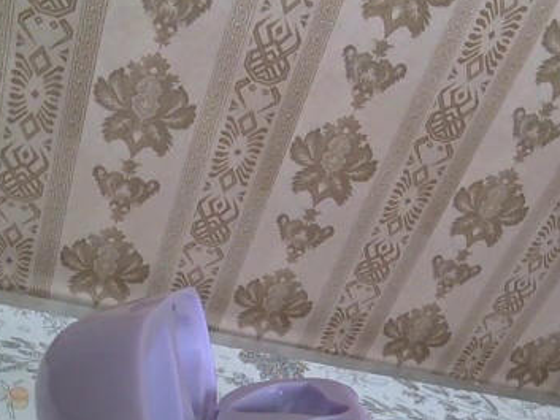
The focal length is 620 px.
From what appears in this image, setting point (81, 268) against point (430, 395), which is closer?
point (81, 268)

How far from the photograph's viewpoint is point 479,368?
596 mm

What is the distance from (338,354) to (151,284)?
0.603ft

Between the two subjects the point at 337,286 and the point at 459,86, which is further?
the point at 337,286

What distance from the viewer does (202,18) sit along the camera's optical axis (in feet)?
1.353

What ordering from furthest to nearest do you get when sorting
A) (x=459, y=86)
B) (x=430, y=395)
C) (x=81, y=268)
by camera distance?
(x=430, y=395) → (x=81, y=268) → (x=459, y=86)

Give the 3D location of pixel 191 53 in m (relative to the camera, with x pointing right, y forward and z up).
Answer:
(-0.059, 0.422, 0.103)

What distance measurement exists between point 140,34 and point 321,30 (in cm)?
11.8

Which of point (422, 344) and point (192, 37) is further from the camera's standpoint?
point (422, 344)

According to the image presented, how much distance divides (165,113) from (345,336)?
0.257 metres

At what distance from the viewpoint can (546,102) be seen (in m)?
0.469

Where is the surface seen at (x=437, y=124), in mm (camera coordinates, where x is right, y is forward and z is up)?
(117, 467, 63)

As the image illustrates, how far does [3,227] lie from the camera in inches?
18.25

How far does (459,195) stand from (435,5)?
150 millimetres

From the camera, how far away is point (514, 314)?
1.862ft

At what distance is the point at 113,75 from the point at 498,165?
296 mm

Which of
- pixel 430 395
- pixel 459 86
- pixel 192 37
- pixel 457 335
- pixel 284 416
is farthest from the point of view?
pixel 457 335

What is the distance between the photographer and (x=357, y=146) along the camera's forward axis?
46.8cm

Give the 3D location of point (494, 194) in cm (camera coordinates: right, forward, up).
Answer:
(17.3, 50.1, 1.2)

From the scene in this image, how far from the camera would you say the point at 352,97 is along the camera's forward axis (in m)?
0.449

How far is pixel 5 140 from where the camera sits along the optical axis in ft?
1.423

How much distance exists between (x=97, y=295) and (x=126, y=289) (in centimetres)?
2.4

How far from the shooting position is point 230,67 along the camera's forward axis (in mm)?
429
